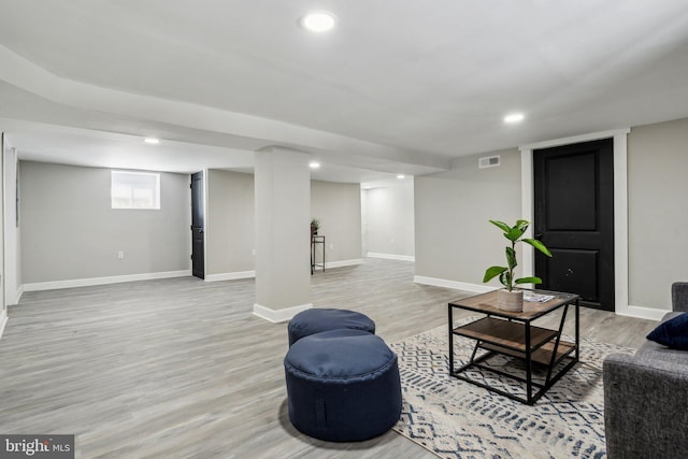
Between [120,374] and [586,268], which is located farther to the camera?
[586,268]

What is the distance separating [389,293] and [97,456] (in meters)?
4.19

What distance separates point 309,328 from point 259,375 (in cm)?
57

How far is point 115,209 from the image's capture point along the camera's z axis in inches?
257

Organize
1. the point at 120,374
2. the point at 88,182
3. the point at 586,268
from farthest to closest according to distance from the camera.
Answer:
1. the point at 88,182
2. the point at 586,268
3. the point at 120,374

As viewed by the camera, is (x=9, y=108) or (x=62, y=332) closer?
(x=9, y=108)

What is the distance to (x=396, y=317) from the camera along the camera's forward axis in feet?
13.4

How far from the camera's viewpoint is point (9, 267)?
4.81 metres

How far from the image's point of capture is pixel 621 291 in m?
4.07

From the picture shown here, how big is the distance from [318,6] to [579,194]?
13.9ft

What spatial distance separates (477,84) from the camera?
267 centimetres

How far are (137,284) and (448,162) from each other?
605cm

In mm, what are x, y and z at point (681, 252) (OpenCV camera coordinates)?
(3651, 245, 3693)

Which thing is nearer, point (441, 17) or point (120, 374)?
point (441, 17)

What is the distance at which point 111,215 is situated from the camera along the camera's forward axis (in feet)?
21.3

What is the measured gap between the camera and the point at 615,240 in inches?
162

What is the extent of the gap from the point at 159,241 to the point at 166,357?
473cm

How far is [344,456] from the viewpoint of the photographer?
5.51 ft

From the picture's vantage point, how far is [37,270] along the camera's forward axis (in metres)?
5.78

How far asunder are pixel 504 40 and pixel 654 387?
1869mm

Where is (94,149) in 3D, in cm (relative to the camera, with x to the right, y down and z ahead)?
(-356, -113, 486)

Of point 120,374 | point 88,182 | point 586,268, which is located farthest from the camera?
point 88,182

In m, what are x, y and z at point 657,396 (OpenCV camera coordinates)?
(1.13, 0.60, 1.23)
